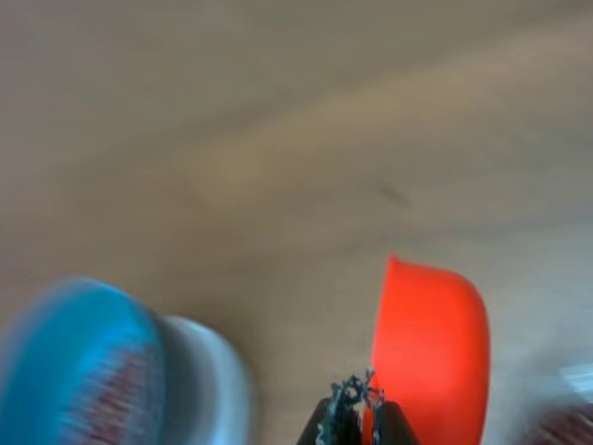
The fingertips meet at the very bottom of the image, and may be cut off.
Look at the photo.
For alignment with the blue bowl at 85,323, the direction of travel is left.
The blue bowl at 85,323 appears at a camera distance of 37 cm.
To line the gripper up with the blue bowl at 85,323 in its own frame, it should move 21 cm to the left and 14 cm down.
